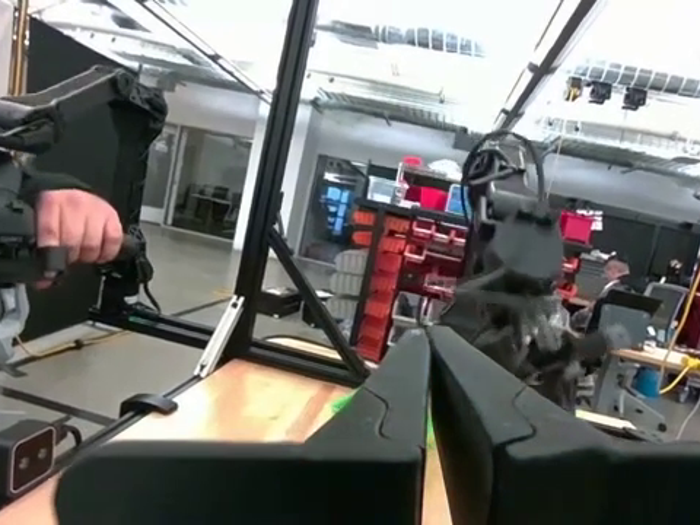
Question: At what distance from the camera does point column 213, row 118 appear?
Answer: Roughly 474.1 cm.

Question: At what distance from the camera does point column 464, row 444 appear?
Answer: Roughly 7.3 cm.

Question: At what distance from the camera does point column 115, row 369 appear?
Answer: Roughly 256.1 cm.

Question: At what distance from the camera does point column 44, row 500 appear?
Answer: Roughly 39.4 cm.

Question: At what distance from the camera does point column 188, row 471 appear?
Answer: Roughly 3.5 cm.

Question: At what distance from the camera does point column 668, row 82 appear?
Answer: Roughly 332.7 cm.

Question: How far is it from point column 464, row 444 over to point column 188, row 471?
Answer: Roughly 5.0 cm.

